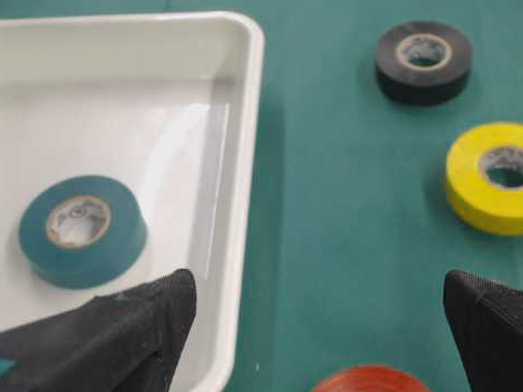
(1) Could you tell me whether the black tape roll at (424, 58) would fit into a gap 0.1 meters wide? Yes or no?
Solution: yes
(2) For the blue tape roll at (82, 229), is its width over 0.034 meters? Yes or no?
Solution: yes
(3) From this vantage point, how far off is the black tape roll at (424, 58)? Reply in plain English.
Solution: Looking through the camera, the black tape roll at (424, 58) is about 0.500 meters away.
